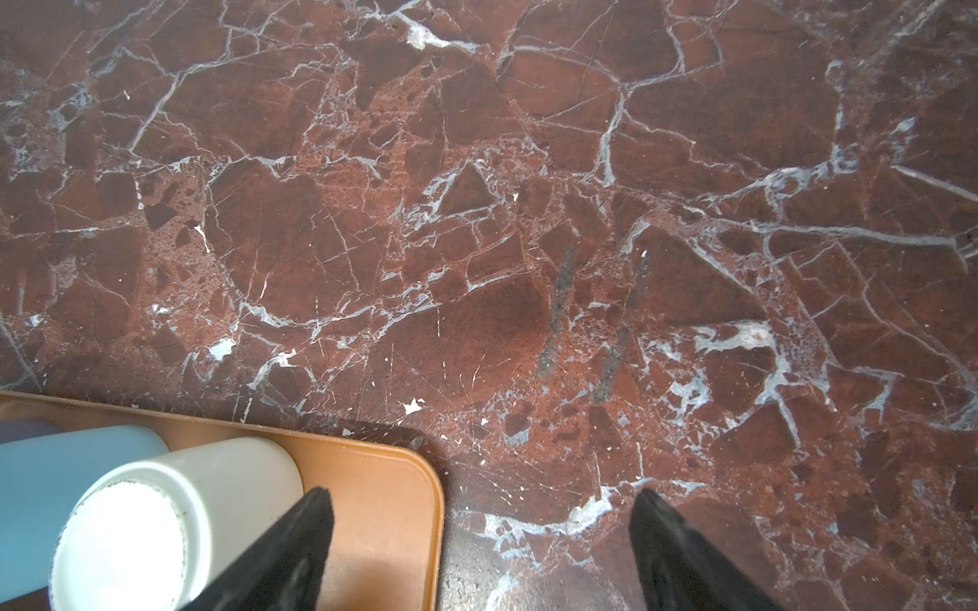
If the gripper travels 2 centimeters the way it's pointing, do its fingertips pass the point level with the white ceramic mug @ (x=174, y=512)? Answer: no
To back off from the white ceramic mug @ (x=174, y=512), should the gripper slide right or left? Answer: right
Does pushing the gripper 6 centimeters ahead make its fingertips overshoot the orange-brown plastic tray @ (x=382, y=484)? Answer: no
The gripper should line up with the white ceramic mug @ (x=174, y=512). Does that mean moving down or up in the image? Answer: down
